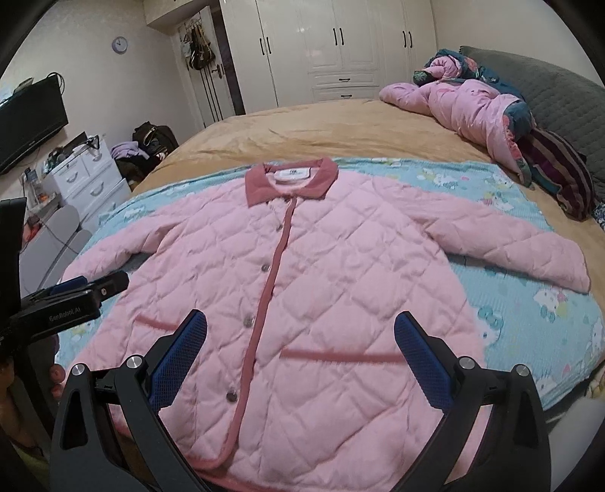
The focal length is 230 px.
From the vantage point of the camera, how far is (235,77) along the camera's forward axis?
208.2 centimetres

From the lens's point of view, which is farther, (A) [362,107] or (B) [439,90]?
(A) [362,107]

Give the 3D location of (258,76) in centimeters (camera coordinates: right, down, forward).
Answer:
(-47.4, -193.2, 204.6)

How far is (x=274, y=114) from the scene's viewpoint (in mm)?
1360

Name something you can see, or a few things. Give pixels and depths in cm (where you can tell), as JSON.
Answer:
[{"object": "white wardrobes", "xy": [340, 41]}, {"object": "crumpled pink padded garment", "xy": [465, 101], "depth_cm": 62.5}, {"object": "tan bedcover", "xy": [302, 125], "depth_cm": 103.1}, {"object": "pale blue cartoon-cat printed blanket", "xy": [529, 302]}]

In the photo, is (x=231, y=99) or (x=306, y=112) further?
(x=231, y=99)

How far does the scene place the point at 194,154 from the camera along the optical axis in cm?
96.1

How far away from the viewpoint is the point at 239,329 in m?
0.272

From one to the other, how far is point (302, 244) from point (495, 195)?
1.727ft

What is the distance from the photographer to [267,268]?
1.163 feet

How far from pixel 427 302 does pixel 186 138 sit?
343.3cm

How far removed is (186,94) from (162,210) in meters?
3.233

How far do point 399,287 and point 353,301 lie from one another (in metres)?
0.064

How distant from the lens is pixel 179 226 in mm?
460

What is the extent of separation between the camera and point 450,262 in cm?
32.5

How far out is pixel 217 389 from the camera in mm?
218

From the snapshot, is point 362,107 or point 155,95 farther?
point 155,95

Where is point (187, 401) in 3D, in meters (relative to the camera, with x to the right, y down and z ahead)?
(-0.134, 0.180, 0.207)
